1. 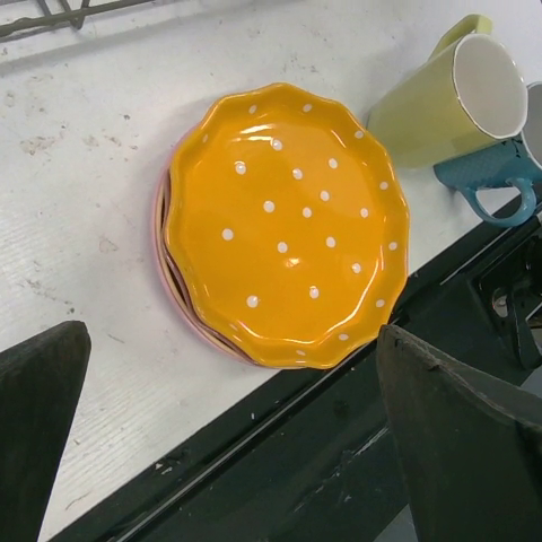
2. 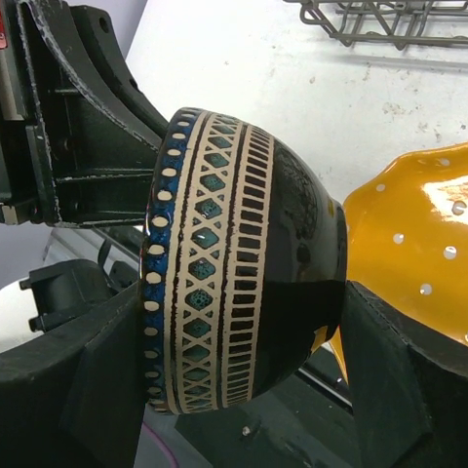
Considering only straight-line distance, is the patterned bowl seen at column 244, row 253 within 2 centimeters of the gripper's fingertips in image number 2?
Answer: Nope
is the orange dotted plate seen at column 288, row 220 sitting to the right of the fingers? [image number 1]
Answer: Yep
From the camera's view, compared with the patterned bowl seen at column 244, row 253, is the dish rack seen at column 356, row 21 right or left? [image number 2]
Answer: Right
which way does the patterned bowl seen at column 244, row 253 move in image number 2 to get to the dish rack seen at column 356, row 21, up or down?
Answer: Up
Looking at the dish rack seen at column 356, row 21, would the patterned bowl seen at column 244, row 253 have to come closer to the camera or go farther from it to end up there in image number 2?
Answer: Farther
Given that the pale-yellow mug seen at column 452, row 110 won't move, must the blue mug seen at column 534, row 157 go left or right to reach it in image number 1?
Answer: Left
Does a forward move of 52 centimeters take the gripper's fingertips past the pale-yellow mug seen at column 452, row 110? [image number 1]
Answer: Yep
